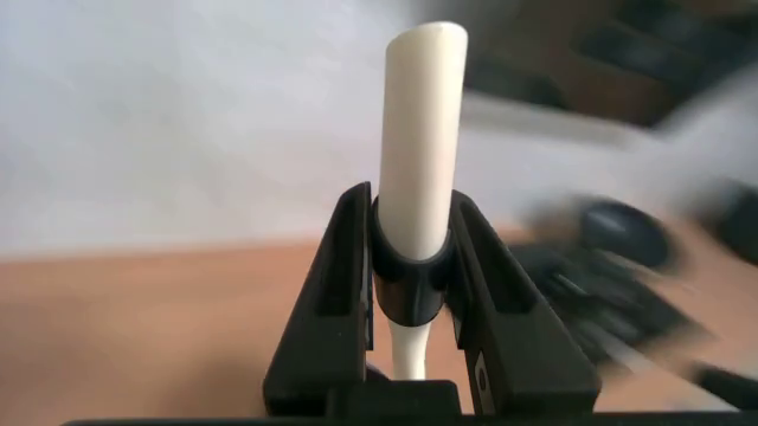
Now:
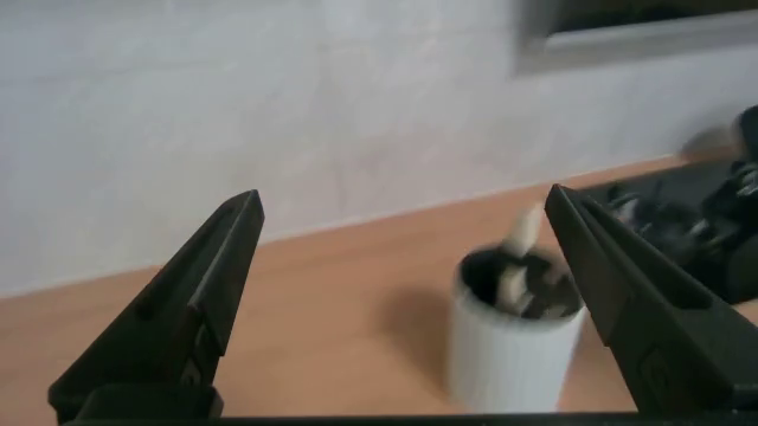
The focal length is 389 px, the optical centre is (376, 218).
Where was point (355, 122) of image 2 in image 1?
[204, 145]
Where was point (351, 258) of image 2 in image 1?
[156, 323]
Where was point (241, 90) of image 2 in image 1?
[17, 61]
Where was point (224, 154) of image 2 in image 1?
out of view
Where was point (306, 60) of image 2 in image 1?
[140, 50]
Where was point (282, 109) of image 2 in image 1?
[91, 105]
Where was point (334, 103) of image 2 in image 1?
[176, 115]
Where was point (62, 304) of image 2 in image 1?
out of view
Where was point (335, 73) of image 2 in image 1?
[184, 79]
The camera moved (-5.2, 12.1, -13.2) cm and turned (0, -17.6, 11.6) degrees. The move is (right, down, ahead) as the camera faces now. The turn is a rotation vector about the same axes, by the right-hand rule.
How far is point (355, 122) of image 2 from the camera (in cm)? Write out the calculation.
Match in image 1: (204, 145)
Lens distortion: small
Corrected for the turn = (204, 145) rotated by (0, 17.6, -11.6) degrees = (323, 173)
Shift in y = 173 - 122 = 51 px
Pixels from centre = 173 - 218 = -45 px
Depth = (focal length * move down - pixels from centre * move ahead) / shift = (389 * 12.1 - (-45) * (-13.2)) / 51 = (4706.9 - 594) / 51 = 4112.9 / 51 = 80.6 cm
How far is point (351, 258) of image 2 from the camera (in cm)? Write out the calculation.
Match in image 1: (156, 323)
Lens distortion: small
Corrected for the turn = (156, 323) rotated by (0, 17.6, -11.6) degrees = (315, 339)
Shift in y = 339 - 258 = 81 px
Pixels from centre = 339 - 218 = 121 px
Depth = (focal length * move down - pixels from centre * move ahead) / shift = (389 * 12.1 - 121 * (-13.2)) / 81 = (4706.9 - (-1597.2)) / 81 = 6304.1 / 81 = 77.8 cm
